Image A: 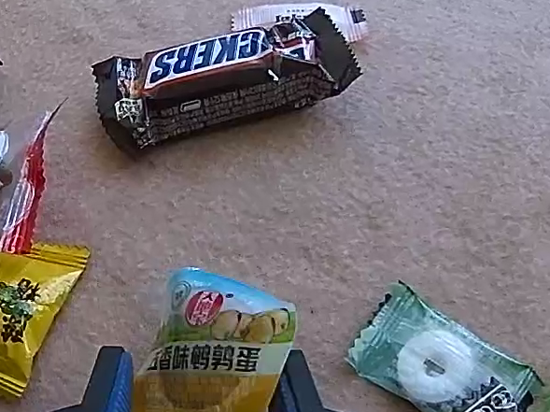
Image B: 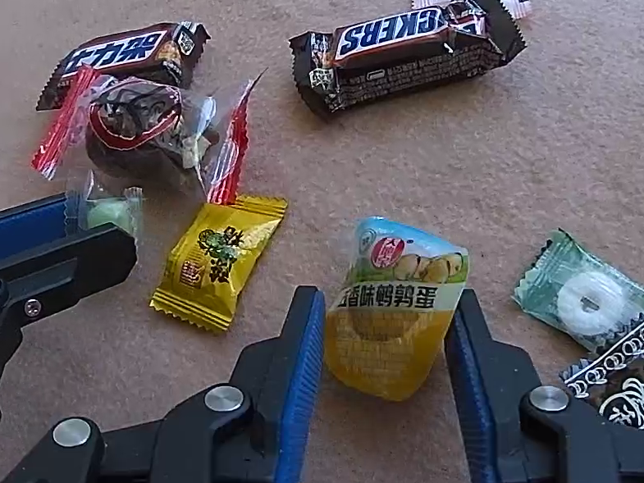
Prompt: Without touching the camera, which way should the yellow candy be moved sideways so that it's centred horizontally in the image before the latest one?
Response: Right

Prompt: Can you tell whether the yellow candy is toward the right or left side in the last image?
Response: Left

